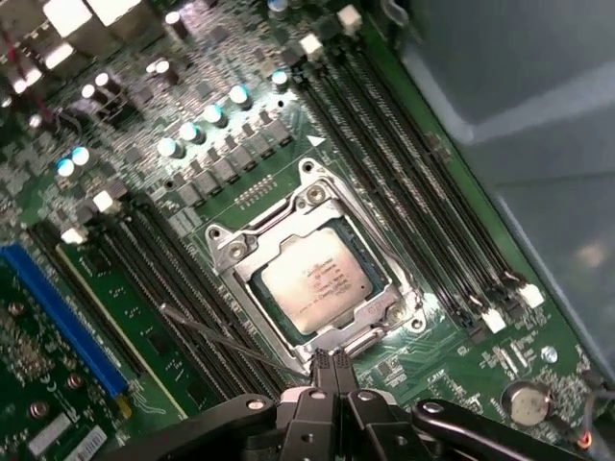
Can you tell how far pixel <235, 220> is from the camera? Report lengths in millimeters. About 186 mm.
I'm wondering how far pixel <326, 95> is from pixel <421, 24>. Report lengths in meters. About 0.05 m.
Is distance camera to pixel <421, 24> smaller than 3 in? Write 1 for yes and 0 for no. 0
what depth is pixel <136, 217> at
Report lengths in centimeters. About 18 cm.
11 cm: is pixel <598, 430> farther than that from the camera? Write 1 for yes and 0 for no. 1
